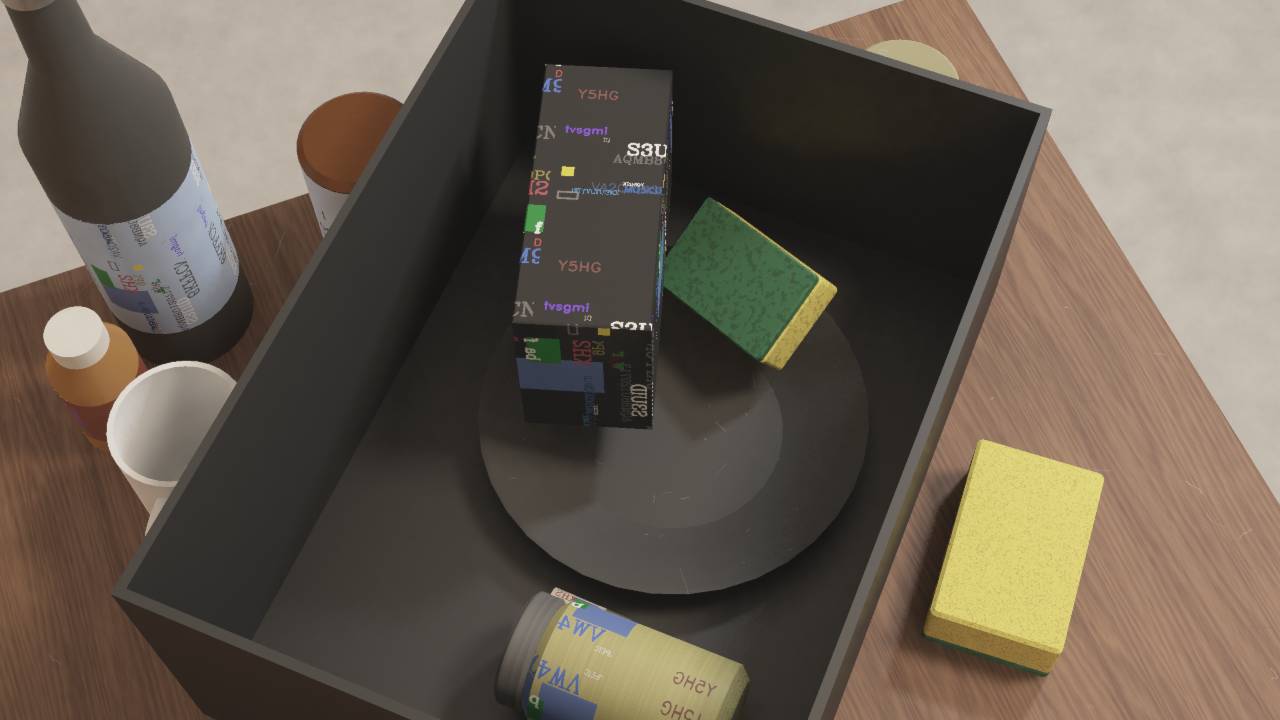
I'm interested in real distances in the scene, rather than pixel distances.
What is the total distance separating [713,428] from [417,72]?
140.2cm

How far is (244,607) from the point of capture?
2.930 ft

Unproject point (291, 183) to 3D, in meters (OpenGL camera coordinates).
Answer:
(-0.435, 0.220, -2.189)

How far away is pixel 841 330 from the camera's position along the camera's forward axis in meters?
1.002

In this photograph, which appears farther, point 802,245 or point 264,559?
point 802,245

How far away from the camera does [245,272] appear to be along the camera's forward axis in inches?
40.58

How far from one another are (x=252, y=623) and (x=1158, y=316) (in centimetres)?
53.3

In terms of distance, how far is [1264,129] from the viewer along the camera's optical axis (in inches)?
86.80

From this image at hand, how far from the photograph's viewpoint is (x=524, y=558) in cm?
93.8

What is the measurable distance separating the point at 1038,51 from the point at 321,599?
1.594 metres

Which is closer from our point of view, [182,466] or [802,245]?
[182,466]

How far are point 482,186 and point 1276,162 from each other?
1464 millimetres

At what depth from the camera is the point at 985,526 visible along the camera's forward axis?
0.904 metres

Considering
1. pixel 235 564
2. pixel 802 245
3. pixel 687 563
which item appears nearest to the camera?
pixel 235 564

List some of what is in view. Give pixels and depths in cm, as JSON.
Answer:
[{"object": "bottle", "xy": [89, 367], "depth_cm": 90.8}]

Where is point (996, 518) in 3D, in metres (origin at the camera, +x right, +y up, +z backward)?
(0.184, -0.082, -0.906)

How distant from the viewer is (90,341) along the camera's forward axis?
2.949 feet

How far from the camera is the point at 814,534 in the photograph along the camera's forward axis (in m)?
0.916
